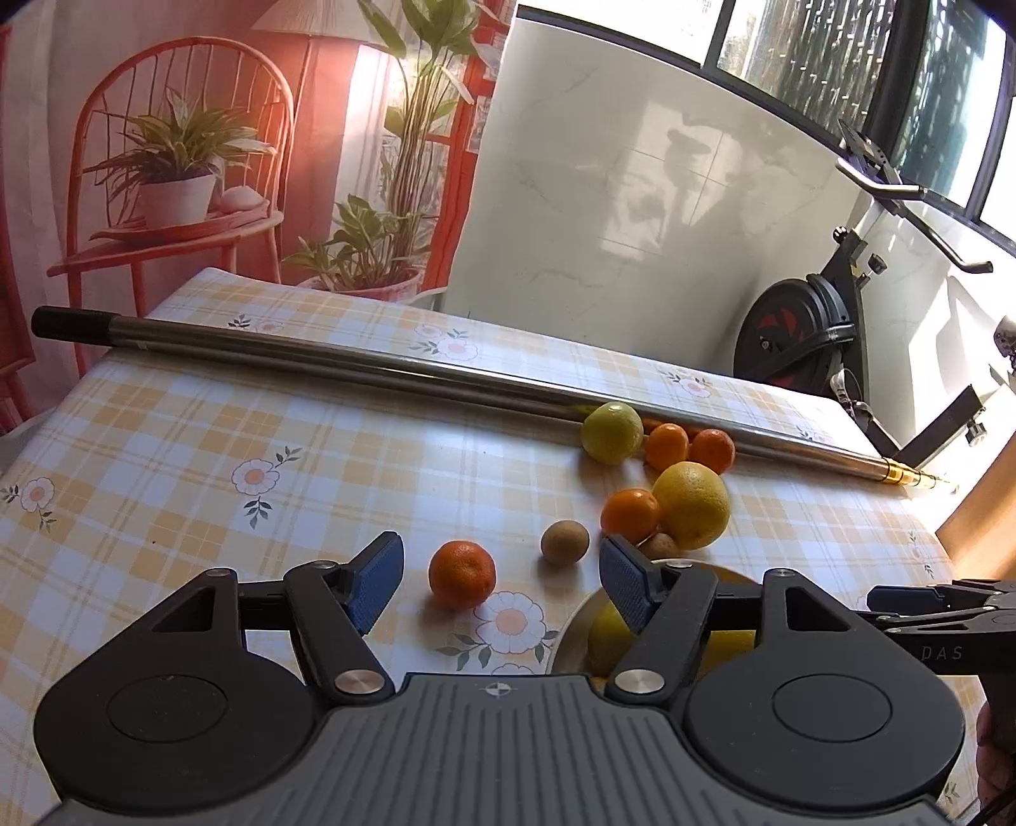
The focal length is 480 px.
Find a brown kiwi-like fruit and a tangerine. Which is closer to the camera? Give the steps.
Brown kiwi-like fruit: at (564, 542), depth ≈ 27.1 cm
Tangerine: at (462, 574), depth ≈ 22.8 cm
Comparison: 22.8 < 27.1
Closer: tangerine
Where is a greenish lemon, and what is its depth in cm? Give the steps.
Pixel: (611, 433)
Endpoints: (584, 451), (638, 417)
Apparent span = √((638 − 584)² + (451 − 417)²) = 64 px
Real span ≈ 4.9 cm
Distance = focal length × real span / apparent span = 480 × 4.9 / 64 = 36.8 cm
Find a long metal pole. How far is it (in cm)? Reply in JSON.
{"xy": [381, 369], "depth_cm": 35.8}
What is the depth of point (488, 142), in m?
1.166
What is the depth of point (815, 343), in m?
1.051
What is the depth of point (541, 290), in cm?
147.2
